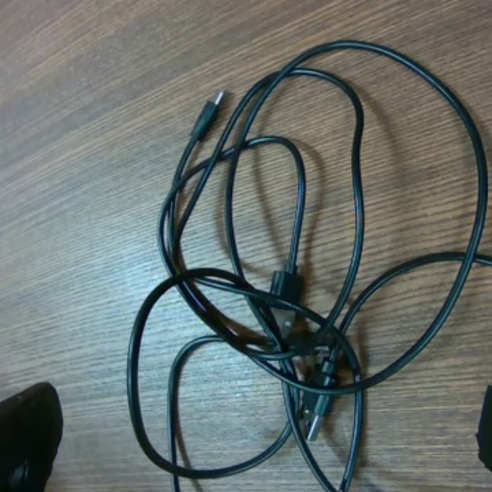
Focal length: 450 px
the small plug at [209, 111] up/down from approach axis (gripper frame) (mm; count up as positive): 38
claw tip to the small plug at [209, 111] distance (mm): 176
